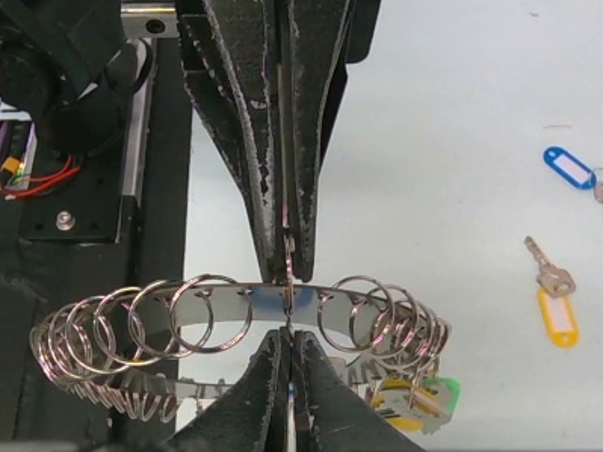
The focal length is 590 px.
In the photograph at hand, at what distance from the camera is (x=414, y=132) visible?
1.663 ft

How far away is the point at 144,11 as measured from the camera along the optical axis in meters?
0.18

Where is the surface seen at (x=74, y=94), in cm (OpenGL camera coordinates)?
(-14.7, 8.4, -38.7)

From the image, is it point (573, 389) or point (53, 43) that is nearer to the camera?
point (53, 43)

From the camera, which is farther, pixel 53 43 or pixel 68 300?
pixel 68 300

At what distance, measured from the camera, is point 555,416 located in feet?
1.26

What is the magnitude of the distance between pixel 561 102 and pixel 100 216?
0.40 m

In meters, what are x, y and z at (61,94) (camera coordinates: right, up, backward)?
(-0.156, 0.085, -0.389)

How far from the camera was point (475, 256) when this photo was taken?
44.7 centimetres

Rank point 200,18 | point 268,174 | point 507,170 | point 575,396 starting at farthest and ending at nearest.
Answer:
point 507,170 > point 575,396 > point 200,18 > point 268,174

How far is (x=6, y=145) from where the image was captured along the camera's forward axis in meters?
0.48

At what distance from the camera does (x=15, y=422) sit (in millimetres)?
367

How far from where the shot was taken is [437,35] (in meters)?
0.57

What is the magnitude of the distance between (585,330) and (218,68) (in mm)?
353

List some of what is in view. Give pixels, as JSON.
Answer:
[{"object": "keyring", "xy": [186, 315]}]

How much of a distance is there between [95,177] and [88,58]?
106 millimetres

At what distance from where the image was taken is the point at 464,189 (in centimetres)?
47.8

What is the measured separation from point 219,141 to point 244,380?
0.294ft
